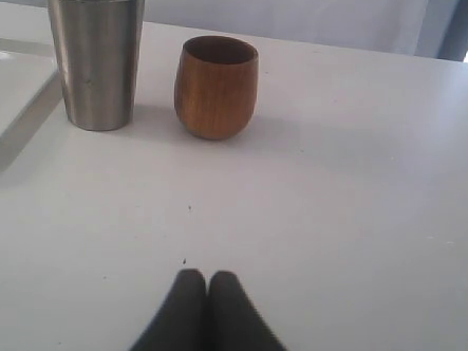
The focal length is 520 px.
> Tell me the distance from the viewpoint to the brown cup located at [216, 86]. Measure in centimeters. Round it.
45 centimeters
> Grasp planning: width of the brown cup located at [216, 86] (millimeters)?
74 millimeters
